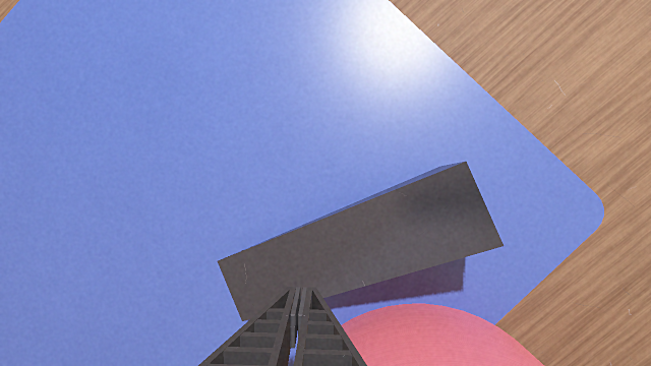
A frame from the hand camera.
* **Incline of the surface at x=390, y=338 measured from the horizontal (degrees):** 88°
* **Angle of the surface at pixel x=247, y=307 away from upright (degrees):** 69°
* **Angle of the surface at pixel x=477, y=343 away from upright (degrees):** 2°
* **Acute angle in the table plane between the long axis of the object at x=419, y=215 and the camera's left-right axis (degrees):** 23°
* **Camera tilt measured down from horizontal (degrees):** 84°
